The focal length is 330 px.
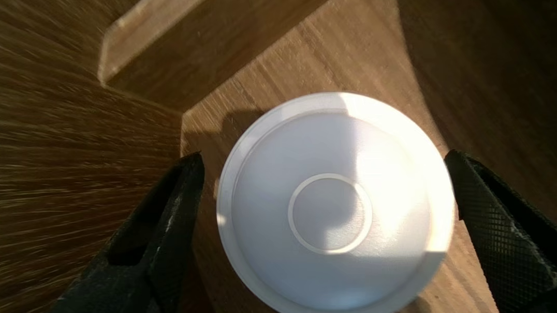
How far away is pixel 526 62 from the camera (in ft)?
0.45

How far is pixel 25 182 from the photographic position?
0.09 m

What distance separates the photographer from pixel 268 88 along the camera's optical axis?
0.16 meters

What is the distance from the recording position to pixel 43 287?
0.09m

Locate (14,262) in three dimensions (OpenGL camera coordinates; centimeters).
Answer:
(-6.5, -2.6, -8.2)

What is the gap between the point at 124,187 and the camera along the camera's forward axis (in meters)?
0.12

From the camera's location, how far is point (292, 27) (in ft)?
0.50

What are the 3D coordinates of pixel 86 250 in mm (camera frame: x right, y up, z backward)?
(-60, -29, -103)

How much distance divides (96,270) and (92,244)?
4.4 cm

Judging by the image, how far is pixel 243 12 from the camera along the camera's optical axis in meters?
0.13

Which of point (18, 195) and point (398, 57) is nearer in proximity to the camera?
point (18, 195)

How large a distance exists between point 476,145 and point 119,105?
14.4 centimetres

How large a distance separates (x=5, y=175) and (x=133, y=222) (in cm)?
3.5

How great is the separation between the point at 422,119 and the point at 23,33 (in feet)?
0.47

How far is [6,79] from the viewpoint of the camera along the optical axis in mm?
87

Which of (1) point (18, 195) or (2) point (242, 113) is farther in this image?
(2) point (242, 113)

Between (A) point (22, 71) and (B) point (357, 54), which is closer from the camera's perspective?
(A) point (22, 71)

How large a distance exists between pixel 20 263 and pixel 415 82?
0.492 ft

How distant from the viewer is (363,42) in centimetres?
14.7

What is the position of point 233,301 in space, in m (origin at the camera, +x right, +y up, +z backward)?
(-0.021, -0.069, -0.155)

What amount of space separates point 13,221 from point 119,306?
4.5 cm
